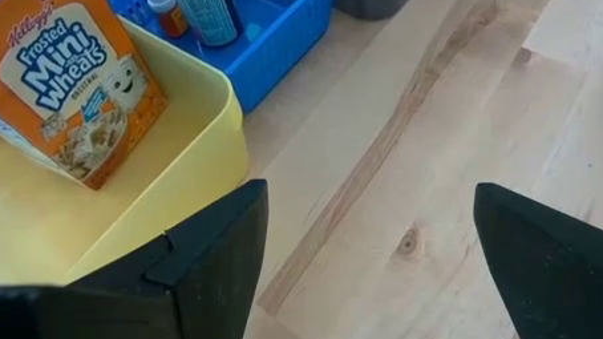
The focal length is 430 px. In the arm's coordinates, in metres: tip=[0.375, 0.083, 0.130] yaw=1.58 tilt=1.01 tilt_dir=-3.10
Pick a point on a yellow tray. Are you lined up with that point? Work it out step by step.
Yellow tray: at (35, 230)
Spot straight below the gripper: (368, 318)
Offset right in the image: about -0.189 m
Offset up in the image: about 0.050 m
Image right, in the arm's axes = (cos(yaw), sin(yaw)) = (cos(1.58), sin(1.58)) = (-0.009, 1.000)
Image up, in the arm's axes = (-sin(yaw), cos(yaw)) = (-1.000, -0.009)
Move = offset right * image right + offset up * image up = -0.189 * (-0.009, 1.000) + 0.050 * (-1.000, -0.009) = (-0.048, -0.189) m
Target = tip + move = (0.375, 0.083) + (-0.048, -0.189) = (0.327, -0.106) m
Length of the move = sqrt((-0.048)^2 + (-0.189)^2) = 0.195 m
Lined up (within 0.02 m)? 0.195 >= 0.02, so no
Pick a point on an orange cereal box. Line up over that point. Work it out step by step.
Orange cereal box: at (20, 51)
Spot straight below the gripper: (368, 318)
Offset right in the image: about -0.146 m
Offset up in the image: about 0.084 m
Image right, in the arm's axes = (cos(yaw), sin(yaw)) = (cos(1.58), sin(1.58)) = (-0.009, 1.000)
Image up, in the arm's axes = (-sin(yaw), cos(yaw)) = (-1.000, -0.009)
Move = offset right * image right + offset up * image up = -0.146 * (-0.009, 1.000) + 0.084 * (-1.000, -0.009) = (-0.083, -0.147) m
Target = tip + move = (0.375, 0.083) + (-0.083, -0.147) = (0.292, -0.064) m
Length of the move = sqrt((-0.083)^2 + (-0.147)^2) = 0.169 m
Lined up before moving (within 0.02 m)? 0.169 >= 0.02, so no
